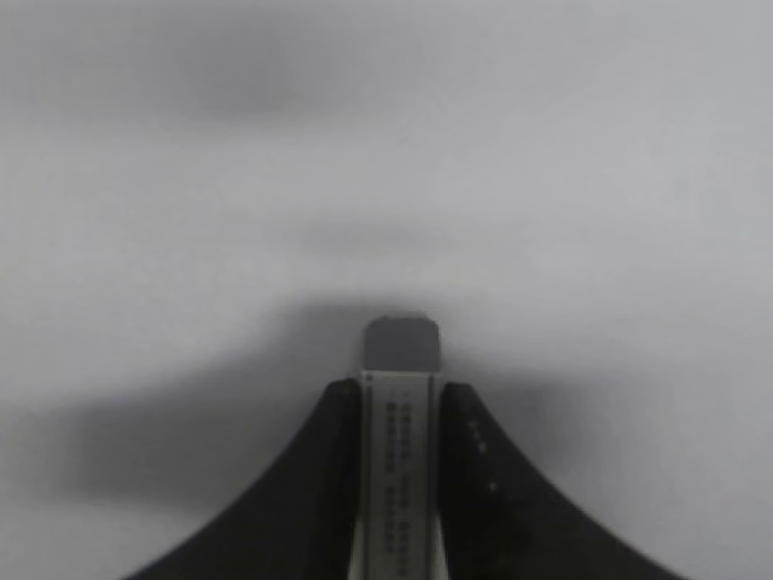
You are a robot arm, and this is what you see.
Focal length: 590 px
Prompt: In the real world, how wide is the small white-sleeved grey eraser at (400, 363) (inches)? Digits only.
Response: 0.6

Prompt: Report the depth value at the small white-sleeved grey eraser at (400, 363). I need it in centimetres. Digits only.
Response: 11.0

